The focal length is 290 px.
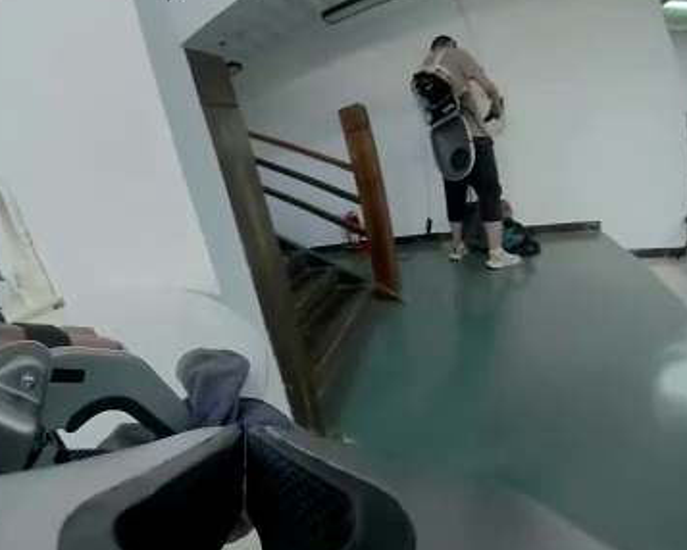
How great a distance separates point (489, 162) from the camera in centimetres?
200.4

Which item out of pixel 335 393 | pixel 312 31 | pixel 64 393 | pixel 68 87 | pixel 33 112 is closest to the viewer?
pixel 64 393

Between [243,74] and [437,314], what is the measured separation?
325.1 centimetres

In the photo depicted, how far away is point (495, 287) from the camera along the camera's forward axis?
6.531 feet

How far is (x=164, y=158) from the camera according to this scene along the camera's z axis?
48.0 cm

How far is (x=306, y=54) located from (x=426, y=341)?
2973mm

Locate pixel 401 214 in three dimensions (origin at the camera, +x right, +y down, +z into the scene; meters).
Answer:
(0.608, -0.622, 3.110)

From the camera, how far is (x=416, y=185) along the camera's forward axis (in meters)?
2.96

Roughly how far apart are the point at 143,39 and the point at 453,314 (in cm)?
185.3

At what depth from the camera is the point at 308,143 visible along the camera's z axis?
3067 millimetres

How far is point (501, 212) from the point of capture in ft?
7.14

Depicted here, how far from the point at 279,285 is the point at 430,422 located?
0.82 metres

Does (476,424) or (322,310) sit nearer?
(476,424)

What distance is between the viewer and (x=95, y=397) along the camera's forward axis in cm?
8.8

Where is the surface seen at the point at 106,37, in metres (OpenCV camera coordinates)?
(-0.468, -0.554, 0.398)

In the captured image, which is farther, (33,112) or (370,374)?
(370,374)

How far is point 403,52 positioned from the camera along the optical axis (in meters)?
2.49

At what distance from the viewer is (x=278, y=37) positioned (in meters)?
2.64

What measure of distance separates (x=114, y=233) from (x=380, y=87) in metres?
2.86

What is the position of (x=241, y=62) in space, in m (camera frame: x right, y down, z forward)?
(-1.019, -2.529, 2.858)

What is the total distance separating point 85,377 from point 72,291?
1.42 metres

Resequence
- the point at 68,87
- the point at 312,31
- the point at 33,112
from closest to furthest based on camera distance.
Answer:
the point at 68,87
the point at 33,112
the point at 312,31
